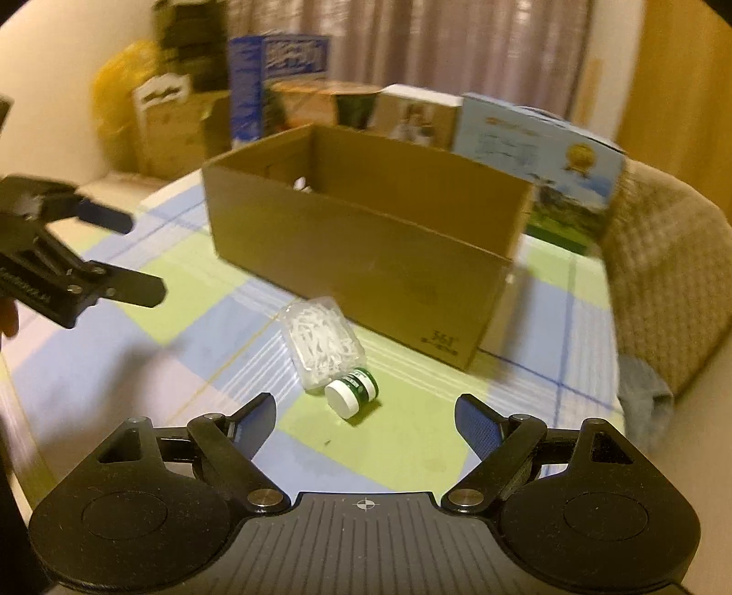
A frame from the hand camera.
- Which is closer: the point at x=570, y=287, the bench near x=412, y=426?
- That's the bench near x=412, y=426.
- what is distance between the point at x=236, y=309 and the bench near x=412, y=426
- ~217 mm
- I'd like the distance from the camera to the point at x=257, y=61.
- 476 mm, roughly.
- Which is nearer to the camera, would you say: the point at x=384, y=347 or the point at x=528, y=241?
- Going with the point at x=384, y=347.
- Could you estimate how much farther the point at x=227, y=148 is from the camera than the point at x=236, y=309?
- It's 830 mm farther away.
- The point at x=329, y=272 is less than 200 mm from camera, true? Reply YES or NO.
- NO.
